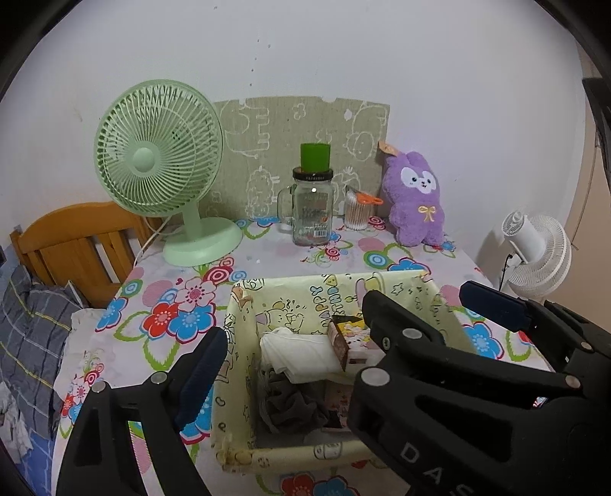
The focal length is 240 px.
The white cloth located at (298, 349) — depth? A rough figure will do.
About 189 millimeters
Can you tell if the green desk fan located at (160, 172) is closer to the camera than the grey-brown cloth located at (290, 408)?
No
am i right that the purple plush rabbit located at (416, 198) is further from camera than the cream cartoon-print box located at (306, 284)
Yes
Give the depth of the spot at (139, 155) relative to the camera. A rough figure will do.
About 223 millimeters
